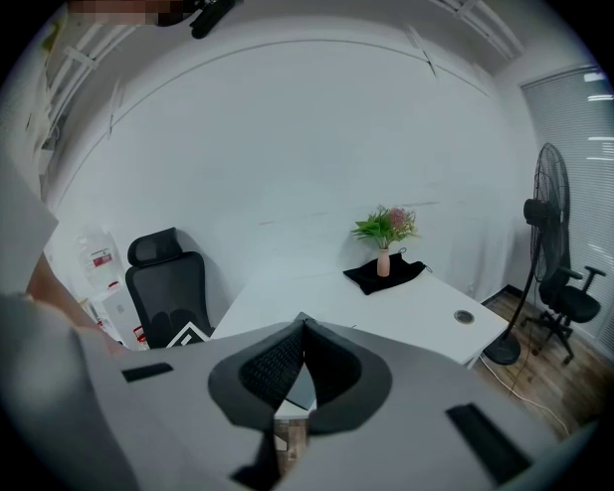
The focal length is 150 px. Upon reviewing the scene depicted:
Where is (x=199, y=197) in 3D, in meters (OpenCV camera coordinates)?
(-0.527, -0.238, 0.630)

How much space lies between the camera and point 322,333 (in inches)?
3.38

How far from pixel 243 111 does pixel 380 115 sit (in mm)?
667

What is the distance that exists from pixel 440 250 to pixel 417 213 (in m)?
0.314

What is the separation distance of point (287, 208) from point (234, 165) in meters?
0.320

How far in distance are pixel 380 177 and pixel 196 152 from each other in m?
0.910

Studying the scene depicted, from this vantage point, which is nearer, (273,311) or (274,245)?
(273,311)

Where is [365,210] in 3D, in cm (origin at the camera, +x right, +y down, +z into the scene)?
(27.9, -16.9, 68.1)

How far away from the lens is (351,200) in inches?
26.30

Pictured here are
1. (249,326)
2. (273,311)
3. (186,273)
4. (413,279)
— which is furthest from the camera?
(186,273)

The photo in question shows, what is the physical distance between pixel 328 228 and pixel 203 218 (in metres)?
0.618

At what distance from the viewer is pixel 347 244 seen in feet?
2.352

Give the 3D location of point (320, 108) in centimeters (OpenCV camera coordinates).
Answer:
(6.5, -63.7, 55.8)

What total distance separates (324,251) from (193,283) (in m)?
0.677

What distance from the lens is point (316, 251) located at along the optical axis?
72.0 cm

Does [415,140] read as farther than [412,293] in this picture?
Yes

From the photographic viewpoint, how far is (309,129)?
583 mm

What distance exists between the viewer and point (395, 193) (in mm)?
665

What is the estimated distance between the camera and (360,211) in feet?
2.236

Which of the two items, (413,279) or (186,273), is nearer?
(413,279)

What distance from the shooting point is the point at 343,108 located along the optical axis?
560 mm

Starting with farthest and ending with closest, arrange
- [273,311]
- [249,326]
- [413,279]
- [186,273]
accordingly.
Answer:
[186,273]
[413,279]
[273,311]
[249,326]

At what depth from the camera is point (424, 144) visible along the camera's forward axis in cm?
60.4
